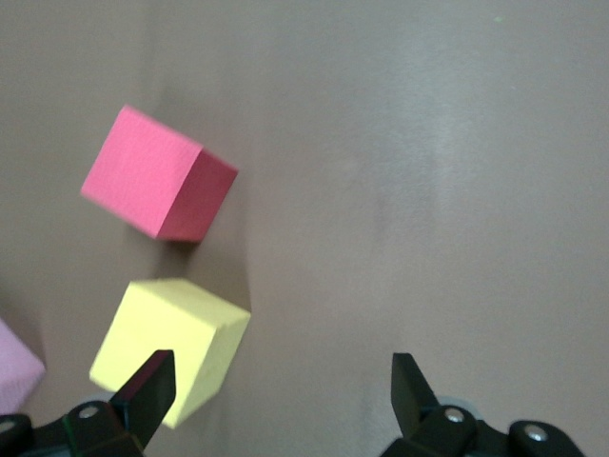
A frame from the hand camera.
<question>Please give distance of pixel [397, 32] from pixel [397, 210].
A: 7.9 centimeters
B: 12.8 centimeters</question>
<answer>B: 12.8 centimeters</answer>
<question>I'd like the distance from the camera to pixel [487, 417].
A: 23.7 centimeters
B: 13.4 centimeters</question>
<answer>A: 23.7 centimeters</answer>
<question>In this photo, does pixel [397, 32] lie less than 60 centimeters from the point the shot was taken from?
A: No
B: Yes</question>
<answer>B: Yes</answer>
